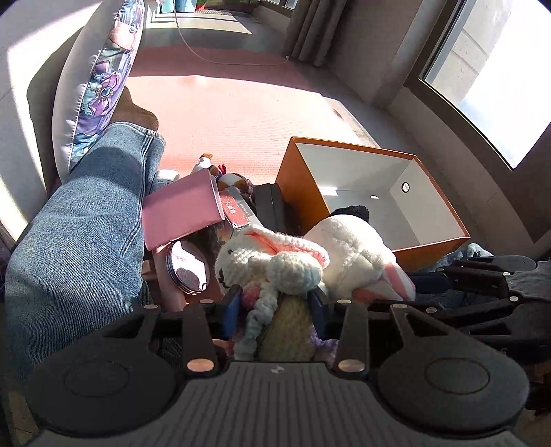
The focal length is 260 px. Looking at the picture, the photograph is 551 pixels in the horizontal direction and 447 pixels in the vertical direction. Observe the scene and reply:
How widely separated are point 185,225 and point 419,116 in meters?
0.967

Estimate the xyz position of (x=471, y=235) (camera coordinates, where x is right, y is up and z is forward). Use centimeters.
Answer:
(59.0, -1.7, 61.3)

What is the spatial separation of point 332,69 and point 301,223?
1118 millimetres

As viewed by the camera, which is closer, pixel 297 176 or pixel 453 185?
pixel 297 176

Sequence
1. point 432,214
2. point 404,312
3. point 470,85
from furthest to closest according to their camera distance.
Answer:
point 470,85 → point 432,214 → point 404,312

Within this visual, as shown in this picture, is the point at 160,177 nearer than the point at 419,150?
Yes

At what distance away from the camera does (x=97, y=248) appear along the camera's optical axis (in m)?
0.175

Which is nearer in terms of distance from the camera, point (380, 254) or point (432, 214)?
point (380, 254)

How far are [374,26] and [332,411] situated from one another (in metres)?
1.239

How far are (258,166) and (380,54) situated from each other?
81.7cm

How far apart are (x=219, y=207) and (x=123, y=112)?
33.4 cm

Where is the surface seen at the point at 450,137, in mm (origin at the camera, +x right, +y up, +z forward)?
(620, 329, 719)

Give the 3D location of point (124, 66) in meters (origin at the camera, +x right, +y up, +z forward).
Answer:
(-0.222, 0.239, 0.269)

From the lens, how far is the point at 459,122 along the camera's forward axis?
0.671m

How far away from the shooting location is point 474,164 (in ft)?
2.132

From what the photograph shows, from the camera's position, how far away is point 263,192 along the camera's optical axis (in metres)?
0.341

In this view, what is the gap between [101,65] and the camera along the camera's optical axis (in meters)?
0.222

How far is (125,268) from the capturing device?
0.641 ft

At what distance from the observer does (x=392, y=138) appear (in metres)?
0.795

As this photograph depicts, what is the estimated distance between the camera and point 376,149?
434 mm

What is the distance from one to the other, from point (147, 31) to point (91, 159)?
141.9 centimetres

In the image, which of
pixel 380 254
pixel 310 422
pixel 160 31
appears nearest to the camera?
pixel 310 422

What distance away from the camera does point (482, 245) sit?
0.606 m
